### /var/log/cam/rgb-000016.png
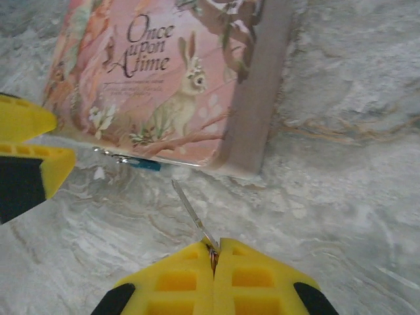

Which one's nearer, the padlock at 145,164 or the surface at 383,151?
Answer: Measured from the camera, the closer of the padlock at 145,164 and the surface at 383,151 is the surface at 383,151.
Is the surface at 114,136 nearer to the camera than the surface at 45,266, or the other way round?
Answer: Between the surface at 45,266 and the surface at 114,136, the one closer to the camera is the surface at 114,136.
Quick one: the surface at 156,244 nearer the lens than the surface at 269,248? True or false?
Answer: False.
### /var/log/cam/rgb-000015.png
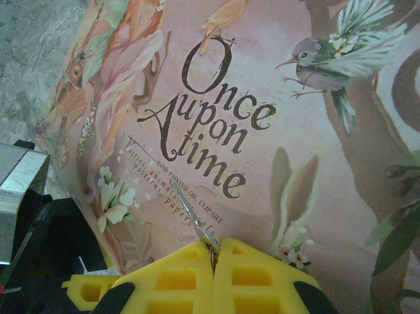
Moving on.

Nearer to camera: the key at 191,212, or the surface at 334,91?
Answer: Comparing the key at 191,212 with the surface at 334,91, the nearer to the camera is the surface at 334,91.
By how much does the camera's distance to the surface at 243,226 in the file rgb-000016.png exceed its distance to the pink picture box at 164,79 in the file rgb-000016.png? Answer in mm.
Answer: Depth-wise, the surface at 243,226 in the file rgb-000016.png exceeds the pink picture box at 164,79 in the file rgb-000016.png by 39 mm.
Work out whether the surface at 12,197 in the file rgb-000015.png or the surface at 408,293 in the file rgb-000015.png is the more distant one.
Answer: Comparing the surface at 12,197 in the file rgb-000015.png with the surface at 408,293 in the file rgb-000015.png, the object at greater depth is the surface at 12,197 in the file rgb-000015.png.
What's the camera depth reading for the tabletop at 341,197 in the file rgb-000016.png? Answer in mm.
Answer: Measured from the camera, the tabletop at 341,197 in the file rgb-000016.png is 196 mm away.
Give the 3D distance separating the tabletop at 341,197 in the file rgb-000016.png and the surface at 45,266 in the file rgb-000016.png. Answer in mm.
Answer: The real-world distance between the tabletop at 341,197 in the file rgb-000016.png and the surface at 45,266 in the file rgb-000016.png is approximately 390 mm.
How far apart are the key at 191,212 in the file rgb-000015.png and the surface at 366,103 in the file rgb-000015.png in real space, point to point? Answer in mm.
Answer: The surface at 366,103 in the file rgb-000015.png lies at a distance from the key at 191,212 in the file rgb-000015.png of about 72 mm.
